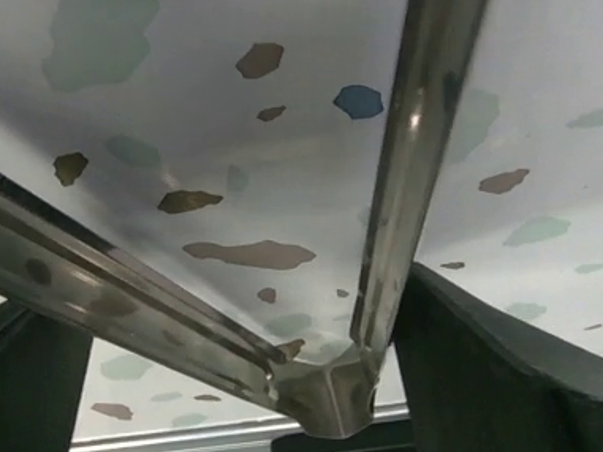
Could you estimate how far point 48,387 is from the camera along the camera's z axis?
0.365 ft

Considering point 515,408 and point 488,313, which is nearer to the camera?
point 515,408

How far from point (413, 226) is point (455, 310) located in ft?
0.111

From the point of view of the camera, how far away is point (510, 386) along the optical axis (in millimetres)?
86

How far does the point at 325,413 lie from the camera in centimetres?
18.1

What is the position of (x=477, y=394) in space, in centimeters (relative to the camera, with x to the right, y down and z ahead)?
(2.6, 2.6, 9.8)

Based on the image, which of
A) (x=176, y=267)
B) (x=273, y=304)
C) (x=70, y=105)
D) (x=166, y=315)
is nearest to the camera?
(x=70, y=105)

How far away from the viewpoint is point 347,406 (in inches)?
7.12

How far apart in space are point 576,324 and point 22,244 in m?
0.173

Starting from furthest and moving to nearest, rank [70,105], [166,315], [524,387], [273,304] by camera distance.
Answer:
[273,304]
[166,315]
[70,105]
[524,387]

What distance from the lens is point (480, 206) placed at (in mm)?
143

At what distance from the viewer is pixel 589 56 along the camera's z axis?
0.359ft

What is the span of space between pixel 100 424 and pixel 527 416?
0.644 ft

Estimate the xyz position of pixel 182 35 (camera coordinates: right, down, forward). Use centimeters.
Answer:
(-1.9, -3.0, 9.5)

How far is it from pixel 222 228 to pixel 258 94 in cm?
4.1

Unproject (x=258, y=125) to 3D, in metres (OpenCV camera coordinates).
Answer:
(-0.008, -0.018, 0.113)

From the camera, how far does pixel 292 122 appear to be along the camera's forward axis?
0.114 m

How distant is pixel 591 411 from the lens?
0.067m

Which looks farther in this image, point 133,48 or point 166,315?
point 166,315

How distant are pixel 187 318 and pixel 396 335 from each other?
0.160 ft

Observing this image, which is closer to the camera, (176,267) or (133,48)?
(133,48)

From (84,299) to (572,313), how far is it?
151 mm

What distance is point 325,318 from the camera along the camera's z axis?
18.2cm
